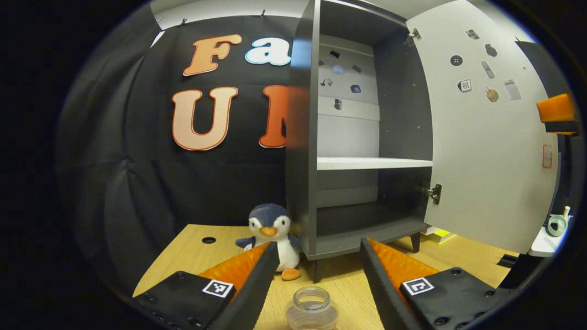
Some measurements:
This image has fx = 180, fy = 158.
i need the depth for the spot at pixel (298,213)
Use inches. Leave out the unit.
15.4
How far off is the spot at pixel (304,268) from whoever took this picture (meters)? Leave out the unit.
0.425
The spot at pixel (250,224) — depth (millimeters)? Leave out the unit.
387
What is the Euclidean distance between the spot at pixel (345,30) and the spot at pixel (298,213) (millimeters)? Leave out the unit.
774
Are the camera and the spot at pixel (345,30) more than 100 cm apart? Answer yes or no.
No
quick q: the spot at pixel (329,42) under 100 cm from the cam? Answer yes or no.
Yes
